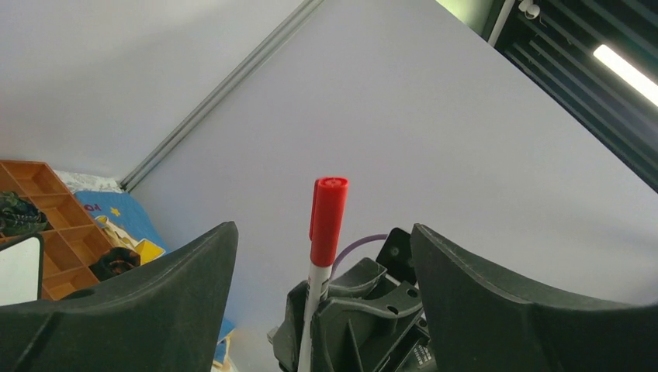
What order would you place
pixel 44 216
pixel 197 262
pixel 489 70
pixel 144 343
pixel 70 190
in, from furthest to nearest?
pixel 489 70, pixel 70 190, pixel 44 216, pixel 197 262, pixel 144 343

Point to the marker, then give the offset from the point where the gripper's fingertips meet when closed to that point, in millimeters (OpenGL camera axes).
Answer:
(326, 225), offset (1, 5, 22)

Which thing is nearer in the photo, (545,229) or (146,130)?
(545,229)

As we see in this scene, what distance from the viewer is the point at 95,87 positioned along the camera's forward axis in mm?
679

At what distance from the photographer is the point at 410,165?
79.6cm

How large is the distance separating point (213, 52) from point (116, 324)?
86.9 cm

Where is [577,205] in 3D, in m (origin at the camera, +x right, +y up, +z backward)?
(0.522, -0.034, -0.697)

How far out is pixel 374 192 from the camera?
2.659 feet

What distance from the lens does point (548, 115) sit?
726 millimetres

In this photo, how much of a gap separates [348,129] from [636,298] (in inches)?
27.46

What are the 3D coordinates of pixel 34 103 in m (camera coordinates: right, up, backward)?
(-0.560, 0.163, -0.624)

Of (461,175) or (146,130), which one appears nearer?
(461,175)

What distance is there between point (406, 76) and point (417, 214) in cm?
33.9

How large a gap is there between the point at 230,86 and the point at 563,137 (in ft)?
2.71

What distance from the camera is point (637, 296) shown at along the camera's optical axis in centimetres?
65.7

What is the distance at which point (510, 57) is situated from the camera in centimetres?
264.6

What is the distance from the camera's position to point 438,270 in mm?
112

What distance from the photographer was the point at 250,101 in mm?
914
